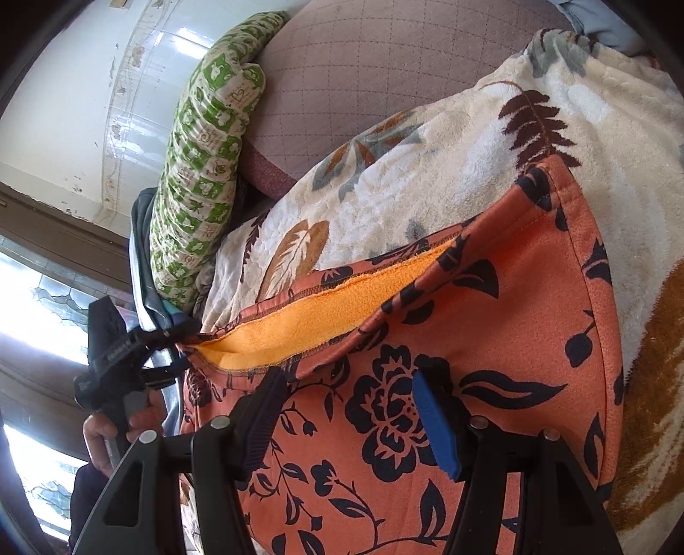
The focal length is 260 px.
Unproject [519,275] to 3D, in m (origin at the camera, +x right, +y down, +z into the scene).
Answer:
(0.074, -0.011, 0.095)

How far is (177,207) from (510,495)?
0.486m

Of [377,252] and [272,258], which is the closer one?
[377,252]

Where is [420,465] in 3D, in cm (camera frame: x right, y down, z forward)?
(3.6, 8.2, 10.9)

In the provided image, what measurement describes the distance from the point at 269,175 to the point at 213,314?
0.836 feet

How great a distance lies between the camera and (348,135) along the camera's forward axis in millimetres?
293

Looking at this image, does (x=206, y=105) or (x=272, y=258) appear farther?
(x=272, y=258)

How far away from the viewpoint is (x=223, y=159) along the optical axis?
29.6 centimetres

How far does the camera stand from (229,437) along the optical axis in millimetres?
71

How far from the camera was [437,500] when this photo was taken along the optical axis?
9.5 centimetres

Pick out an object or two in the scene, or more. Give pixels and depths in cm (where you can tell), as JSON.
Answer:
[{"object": "green-and-cream patterned pillow", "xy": [201, 150], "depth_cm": 27.0}, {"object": "cream leaf-print blanket", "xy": [428, 171], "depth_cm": 18.7}, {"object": "window", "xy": [34, 308]}, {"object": "brown quilted cushion", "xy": [364, 64]}]

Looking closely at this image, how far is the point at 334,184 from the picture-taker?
28.6 cm

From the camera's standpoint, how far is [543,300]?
86 millimetres

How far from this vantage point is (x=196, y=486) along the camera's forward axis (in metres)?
0.048

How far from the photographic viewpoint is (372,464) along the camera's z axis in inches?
5.03

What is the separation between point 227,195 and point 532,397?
433 millimetres

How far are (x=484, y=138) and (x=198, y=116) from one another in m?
0.321

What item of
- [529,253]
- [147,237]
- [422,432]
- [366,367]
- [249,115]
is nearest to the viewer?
[529,253]
